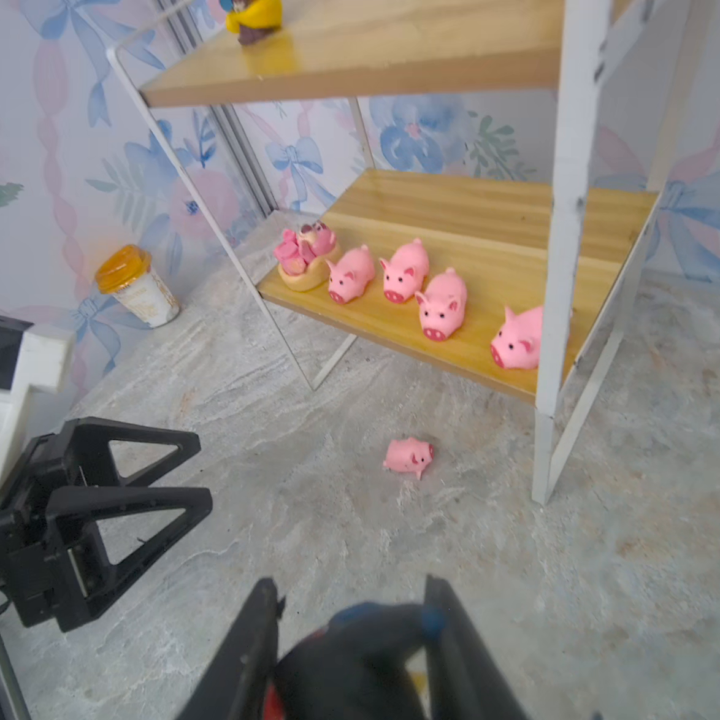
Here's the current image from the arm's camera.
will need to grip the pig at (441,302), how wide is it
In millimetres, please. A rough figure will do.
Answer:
39 mm
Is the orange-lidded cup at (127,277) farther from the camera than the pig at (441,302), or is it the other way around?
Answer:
the orange-lidded cup
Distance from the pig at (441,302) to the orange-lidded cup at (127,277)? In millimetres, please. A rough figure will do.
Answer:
556 mm
